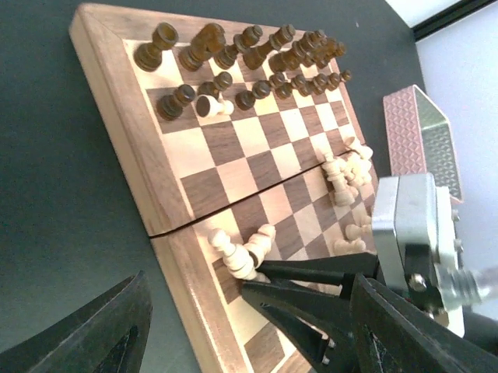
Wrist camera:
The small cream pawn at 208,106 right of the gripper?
no
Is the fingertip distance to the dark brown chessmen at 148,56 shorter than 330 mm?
yes
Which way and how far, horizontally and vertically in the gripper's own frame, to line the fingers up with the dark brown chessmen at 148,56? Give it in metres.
The sideways and vertical offset from the gripper's axis to the dark brown chessmen at 148,56 is 0.065 m to the left and 0.064 m up.
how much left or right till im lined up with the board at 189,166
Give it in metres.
Roughly 0.042 m to the left for the board at 189,166.
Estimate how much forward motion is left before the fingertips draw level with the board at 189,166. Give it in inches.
Roughly 4.5 in.
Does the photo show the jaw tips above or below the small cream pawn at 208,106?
The jaw tips appear below the small cream pawn at 208,106 in the photo.
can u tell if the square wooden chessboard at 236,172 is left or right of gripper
It's left for the square wooden chessboard at 236,172.
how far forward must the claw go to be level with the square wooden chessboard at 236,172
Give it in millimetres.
137 mm from the fingertips.
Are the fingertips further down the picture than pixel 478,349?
No.
